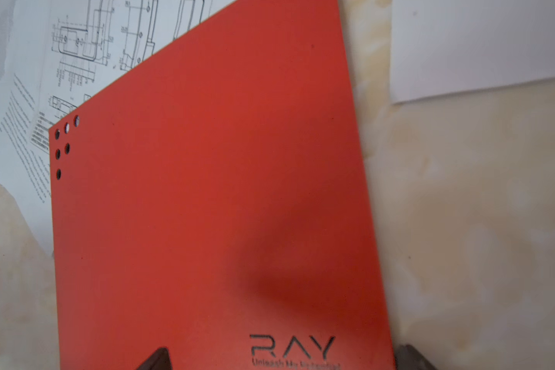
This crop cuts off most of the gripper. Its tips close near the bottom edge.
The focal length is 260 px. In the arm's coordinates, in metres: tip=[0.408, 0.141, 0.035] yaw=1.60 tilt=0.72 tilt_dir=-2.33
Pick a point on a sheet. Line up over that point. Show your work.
Sheet: at (481, 35)
Going straight down, the gripper lands at: (300, 343)
Offset right in the image ≈ 0.064 m
Offset up in the image ≈ 0.105 m
Image right, in the arm's axes = (cos(yaw), sin(yaw)) = (cos(1.60), sin(1.60)) = (-0.029, 1.000)
Image up, in the arm's axes = (-sin(yaw), cos(yaw)) = (-1.000, -0.029)
Move = offset right × image right + offset up × image up = 0.064 × (-0.029, 1.000) + 0.105 × (-1.000, -0.029) = (-0.107, 0.061) m
Target = tip + move = (0.408, 0.141) + (-0.107, 0.061) = (0.301, 0.202) m
Length of the move = √((-0.107)² + 0.061²) = 0.123 m
Already lined up (within 0.02 m)? 0.123 ≥ 0.02, so no
